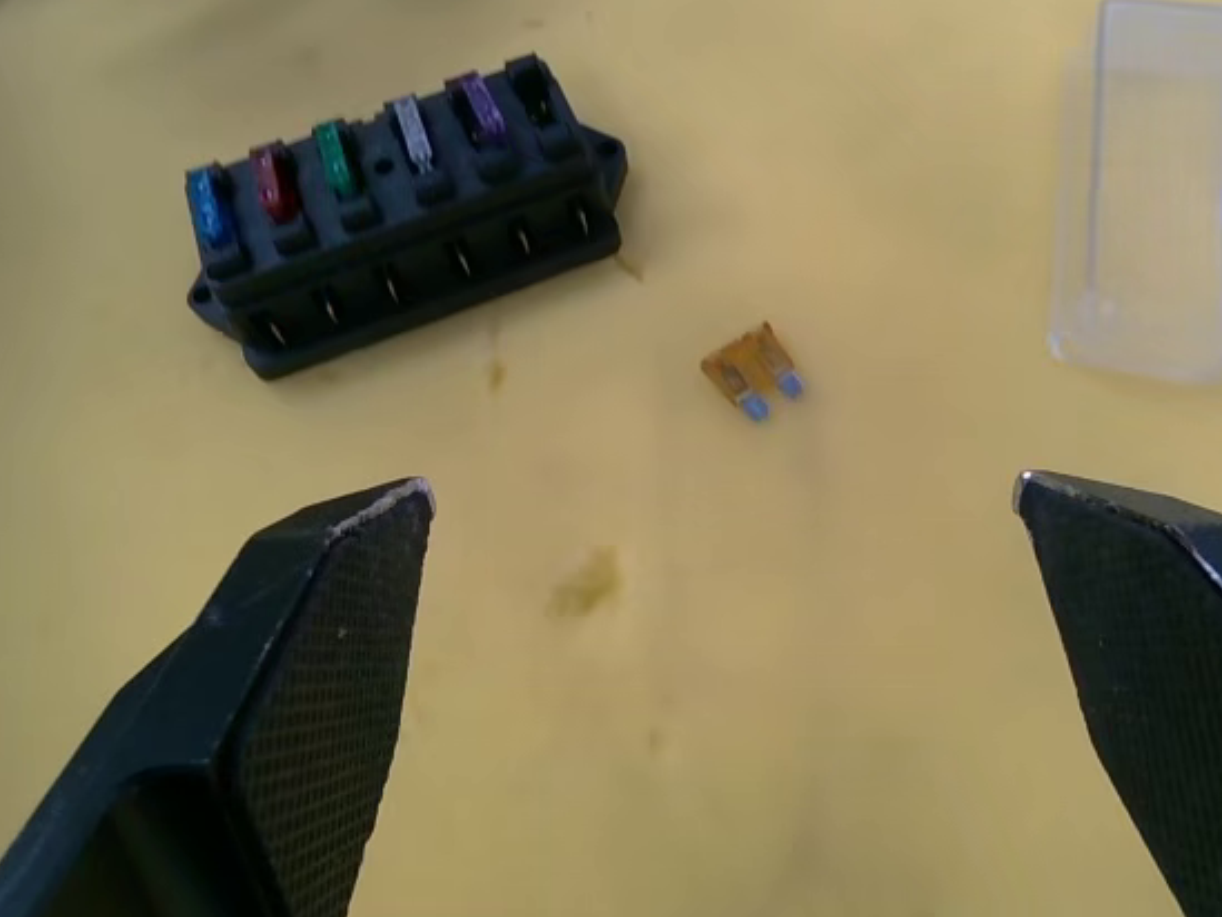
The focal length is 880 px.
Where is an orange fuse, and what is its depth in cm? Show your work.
Position in the image: (751, 370)
Opposite edges: (724, 395), (789, 352)
Span in pixels = √((789 − 724)² + (395 − 352)²) = 78 px
True span ≈ 1.8 cm
Depth = focal length × true span / span in pixels = 880 × 1.8 / 78 = 20.3 cm
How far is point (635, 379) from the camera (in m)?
0.199
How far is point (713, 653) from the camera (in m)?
0.173
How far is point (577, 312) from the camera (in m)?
0.207
